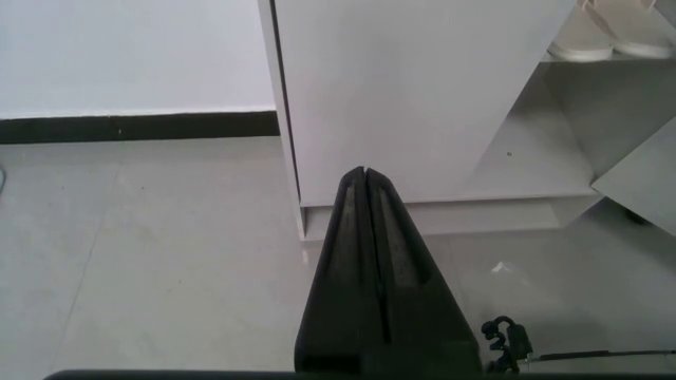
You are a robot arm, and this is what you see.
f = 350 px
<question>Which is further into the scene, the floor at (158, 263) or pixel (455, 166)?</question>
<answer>floor at (158, 263)</answer>
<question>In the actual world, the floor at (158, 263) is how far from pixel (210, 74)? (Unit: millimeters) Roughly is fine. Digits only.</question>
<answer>374</answer>
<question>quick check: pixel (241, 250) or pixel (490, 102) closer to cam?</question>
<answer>pixel (490, 102)</answer>
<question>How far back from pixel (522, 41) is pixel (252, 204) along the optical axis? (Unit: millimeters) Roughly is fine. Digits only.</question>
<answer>388</answer>
